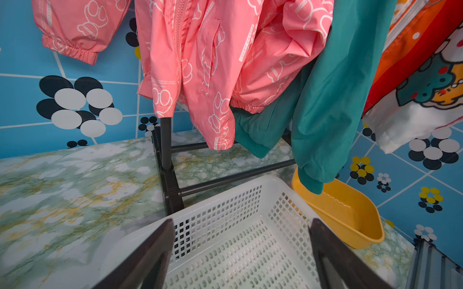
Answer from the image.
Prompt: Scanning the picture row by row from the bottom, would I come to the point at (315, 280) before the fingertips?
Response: yes

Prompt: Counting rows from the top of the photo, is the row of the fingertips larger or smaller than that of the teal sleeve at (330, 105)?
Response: larger

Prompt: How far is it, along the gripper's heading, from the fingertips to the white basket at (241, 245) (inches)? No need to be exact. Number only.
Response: 6

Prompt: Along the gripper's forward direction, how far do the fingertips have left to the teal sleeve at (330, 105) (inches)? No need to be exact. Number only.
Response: 8

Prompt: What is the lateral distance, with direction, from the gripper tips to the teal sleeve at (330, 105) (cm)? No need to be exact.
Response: 15 right

